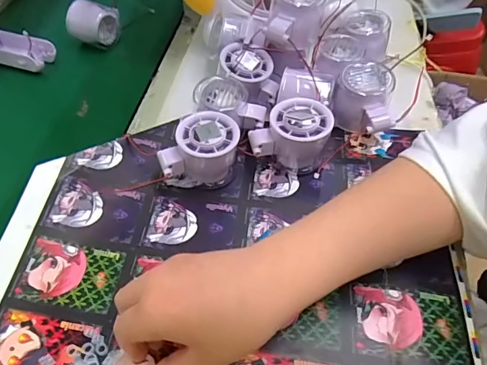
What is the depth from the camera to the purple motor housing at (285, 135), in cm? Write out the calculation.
Edges: (249, 132), (319, 159)
True size parallel to the image plane ≈ 7.6 cm
Size in the image = √((319 − 249)² + (159 − 132)²) = 75 px
Focal length ≈ 410 px
Depth = focal length × true size / size in the image = 410 × 7.6 / 75 = 41.5 cm
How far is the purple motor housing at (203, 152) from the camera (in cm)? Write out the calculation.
Edges: (157, 152), (236, 152)
True size parallel to the image plane ≈ 7.8 cm
Size in the image = 236 − 157 = 79 px
Depth = focal length × true size / size in the image = 410 × 7.8 / 79 = 40.5 cm
